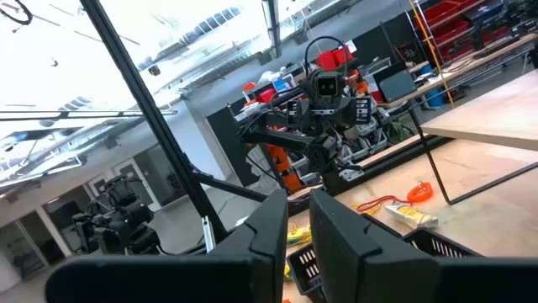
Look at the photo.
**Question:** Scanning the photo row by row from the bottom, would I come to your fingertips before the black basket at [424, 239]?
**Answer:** no

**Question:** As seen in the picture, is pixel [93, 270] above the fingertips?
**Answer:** no

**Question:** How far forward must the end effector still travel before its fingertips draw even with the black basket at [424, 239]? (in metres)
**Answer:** 0.186

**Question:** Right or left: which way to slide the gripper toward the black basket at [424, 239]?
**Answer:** right

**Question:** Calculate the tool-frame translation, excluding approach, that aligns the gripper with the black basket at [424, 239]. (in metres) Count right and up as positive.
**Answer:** 0.184, -0.166

